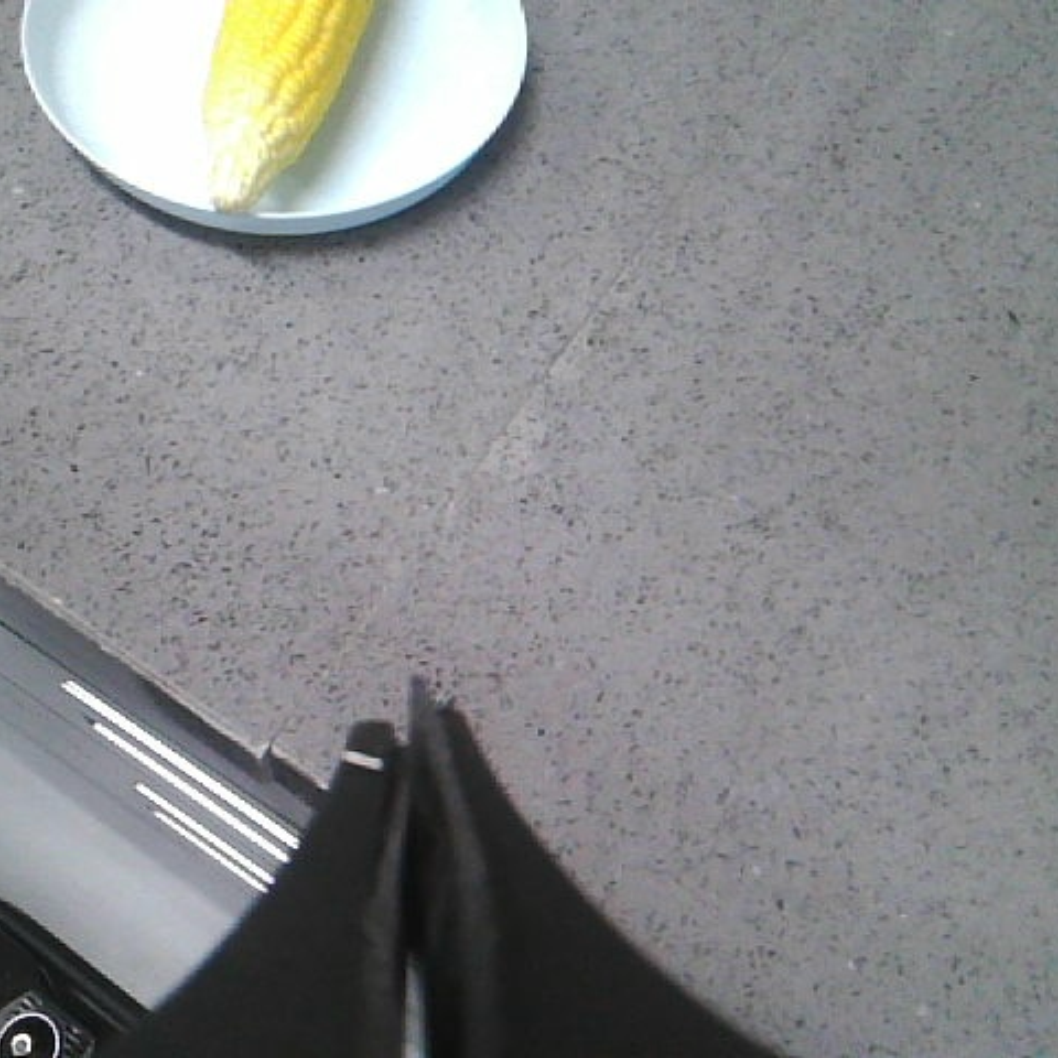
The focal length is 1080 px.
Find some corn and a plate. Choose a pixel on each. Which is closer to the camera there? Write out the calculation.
Corn: pixel (281, 60), depth ≈ 35.5 cm
Plate: pixel (115, 67), depth ≈ 40.9 cm
Depths: 35.5 < 40.9
Closer: corn
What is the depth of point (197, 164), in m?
0.385
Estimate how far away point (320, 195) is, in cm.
38.5
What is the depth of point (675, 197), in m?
0.404
